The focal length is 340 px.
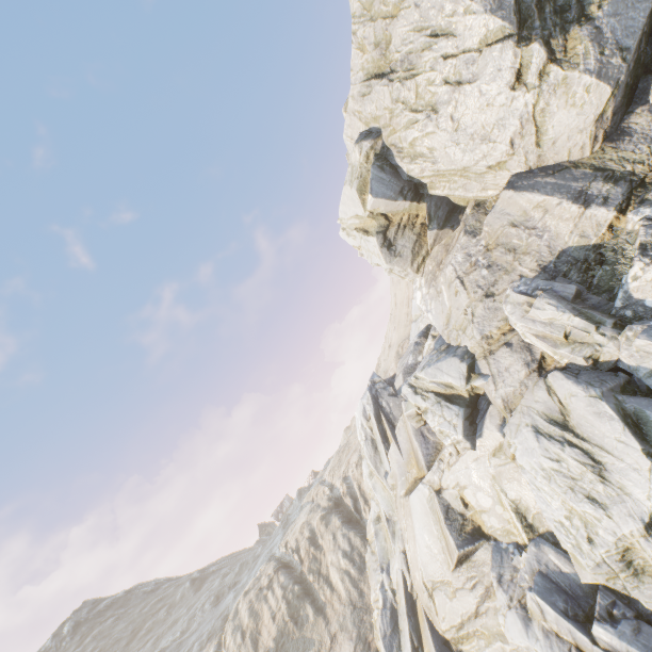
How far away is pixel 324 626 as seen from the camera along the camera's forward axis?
24.6 metres

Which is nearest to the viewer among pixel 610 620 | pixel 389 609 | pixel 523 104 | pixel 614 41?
pixel 610 620

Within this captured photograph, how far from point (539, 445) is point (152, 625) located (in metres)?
88.1

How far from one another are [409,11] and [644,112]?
10.8m

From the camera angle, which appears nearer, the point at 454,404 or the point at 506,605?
the point at 506,605

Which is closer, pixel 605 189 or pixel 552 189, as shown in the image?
pixel 605 189

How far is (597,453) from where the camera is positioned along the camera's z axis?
33.4ft

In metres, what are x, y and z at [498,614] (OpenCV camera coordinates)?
(6.62, 11.03, 13.24)

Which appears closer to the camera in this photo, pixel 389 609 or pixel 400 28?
pixel 400 28

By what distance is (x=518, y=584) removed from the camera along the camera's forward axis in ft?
41.0

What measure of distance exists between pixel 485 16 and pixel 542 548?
790 inches

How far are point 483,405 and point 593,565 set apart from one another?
23.8 feet

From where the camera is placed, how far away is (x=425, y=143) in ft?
59.0

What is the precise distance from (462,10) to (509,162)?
252 inches

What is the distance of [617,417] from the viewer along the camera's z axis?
968cm

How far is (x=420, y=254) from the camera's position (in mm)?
22971

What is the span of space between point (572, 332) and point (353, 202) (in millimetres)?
16250

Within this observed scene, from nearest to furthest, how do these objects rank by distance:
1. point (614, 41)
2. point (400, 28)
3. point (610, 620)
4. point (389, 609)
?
point (610, 620), point (614, 41), point (400, 28), point (389, 609)

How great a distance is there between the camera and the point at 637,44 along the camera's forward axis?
38.0ft

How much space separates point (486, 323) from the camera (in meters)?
16.2

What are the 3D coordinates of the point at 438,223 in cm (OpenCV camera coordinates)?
(675, -616, 2023)

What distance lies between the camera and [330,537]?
102 feet

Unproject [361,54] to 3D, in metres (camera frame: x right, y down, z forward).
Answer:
(2.08, -15.53, 19.24)
